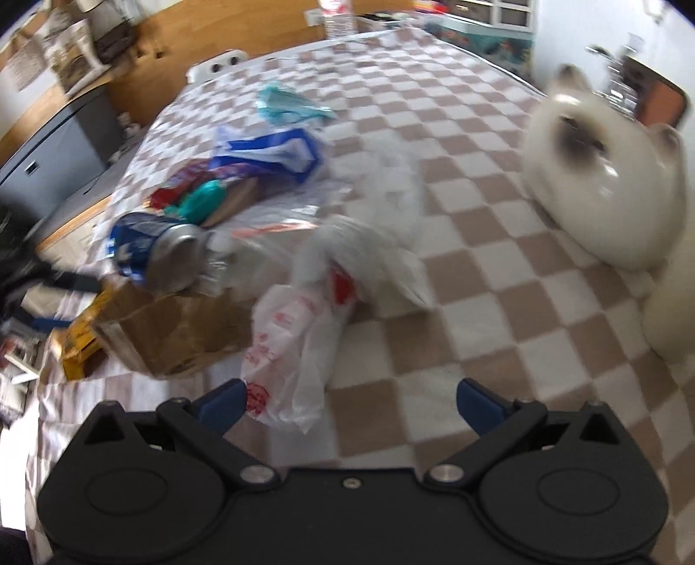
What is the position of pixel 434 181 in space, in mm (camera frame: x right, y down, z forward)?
(70, -105, 264)

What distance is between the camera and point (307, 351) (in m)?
0.15

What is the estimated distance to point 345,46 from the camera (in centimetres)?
54.2

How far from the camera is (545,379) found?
15.9cm

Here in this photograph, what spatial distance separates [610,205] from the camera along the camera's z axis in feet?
0.54

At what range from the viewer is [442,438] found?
153 millimetres

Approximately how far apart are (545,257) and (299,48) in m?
0.87

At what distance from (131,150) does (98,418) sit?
1.47 meters

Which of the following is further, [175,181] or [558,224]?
[175,181]

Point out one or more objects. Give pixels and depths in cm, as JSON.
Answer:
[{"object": "cream plush toy", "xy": [608, 183], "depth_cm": 15.8}, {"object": "blue can", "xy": [160, 252], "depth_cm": 18.5}, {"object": "blanket", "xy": [478, 260], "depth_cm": 21.2}, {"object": "brown cardboard box", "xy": [182, 334], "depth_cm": 16.4}]

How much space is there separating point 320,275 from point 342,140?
232mm

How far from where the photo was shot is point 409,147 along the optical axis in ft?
0.99

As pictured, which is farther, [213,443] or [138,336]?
[138,336]

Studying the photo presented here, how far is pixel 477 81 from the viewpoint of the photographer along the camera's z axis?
396mm

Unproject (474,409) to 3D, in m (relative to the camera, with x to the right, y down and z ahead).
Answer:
(0.044, 0.040, 0.109)

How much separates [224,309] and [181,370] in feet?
0.15

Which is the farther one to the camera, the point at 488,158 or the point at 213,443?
the point at 488,158

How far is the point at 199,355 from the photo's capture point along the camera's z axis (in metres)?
0.17
